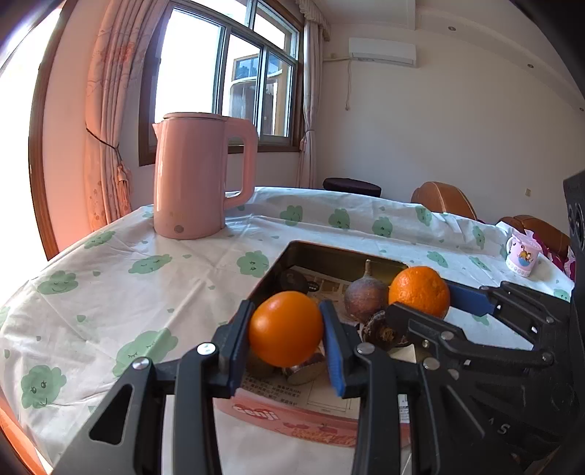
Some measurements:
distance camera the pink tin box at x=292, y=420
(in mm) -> 94 mm from the camera.
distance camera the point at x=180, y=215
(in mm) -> 338 mm from the camera.
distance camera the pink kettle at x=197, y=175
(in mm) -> 329 mm from the camera.
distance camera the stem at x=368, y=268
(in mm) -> 213 mm from the camera.
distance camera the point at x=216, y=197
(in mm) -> 369 mm from the camera.
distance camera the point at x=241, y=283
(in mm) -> 259 mm from the camera.
